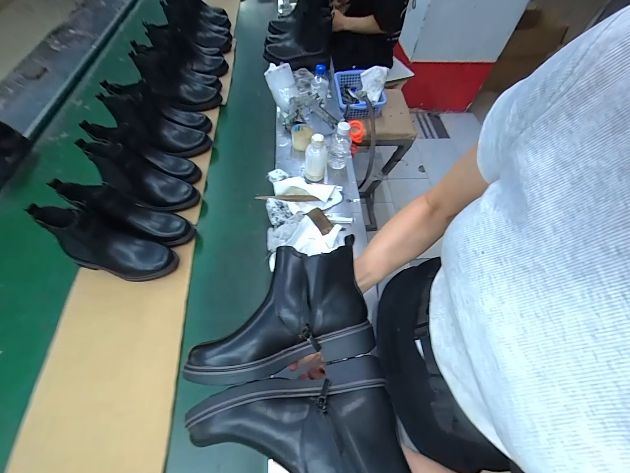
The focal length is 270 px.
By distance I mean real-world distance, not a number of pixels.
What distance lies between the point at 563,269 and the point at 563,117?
0.108 meters

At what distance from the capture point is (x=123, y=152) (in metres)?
0.653

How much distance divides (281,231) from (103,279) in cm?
42.0

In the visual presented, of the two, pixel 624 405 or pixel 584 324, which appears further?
pixel 584 324

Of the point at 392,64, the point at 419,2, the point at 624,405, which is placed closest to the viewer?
the point at 624,405

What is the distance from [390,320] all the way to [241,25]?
158.7 cm

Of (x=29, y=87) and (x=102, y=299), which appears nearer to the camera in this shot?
(x=102, y=299)

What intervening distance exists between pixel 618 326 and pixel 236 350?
335 mm

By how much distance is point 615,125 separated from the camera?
167mm

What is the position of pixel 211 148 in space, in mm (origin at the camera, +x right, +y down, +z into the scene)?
(-330, -281, 860)

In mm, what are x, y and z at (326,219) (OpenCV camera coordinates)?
(30, -42, 672)

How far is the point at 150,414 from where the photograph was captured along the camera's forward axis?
0.483 m

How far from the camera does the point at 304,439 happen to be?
11.75 inches

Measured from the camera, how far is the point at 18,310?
0.597m

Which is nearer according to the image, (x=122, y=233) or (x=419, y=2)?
(x=122, y=233)

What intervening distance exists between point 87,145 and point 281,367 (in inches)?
27.80

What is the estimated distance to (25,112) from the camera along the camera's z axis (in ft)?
3.247

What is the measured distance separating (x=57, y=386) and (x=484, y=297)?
2.290ft

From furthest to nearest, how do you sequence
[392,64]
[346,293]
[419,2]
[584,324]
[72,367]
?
[419,2]
[392,64]
[72,367]
[346,293]
[584,324]

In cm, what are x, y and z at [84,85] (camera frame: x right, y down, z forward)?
(-88.3, -58.0, 103.2)

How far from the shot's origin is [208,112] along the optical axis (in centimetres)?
93.1

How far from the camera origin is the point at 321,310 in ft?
1.169

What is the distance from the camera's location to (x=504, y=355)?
0.661ft
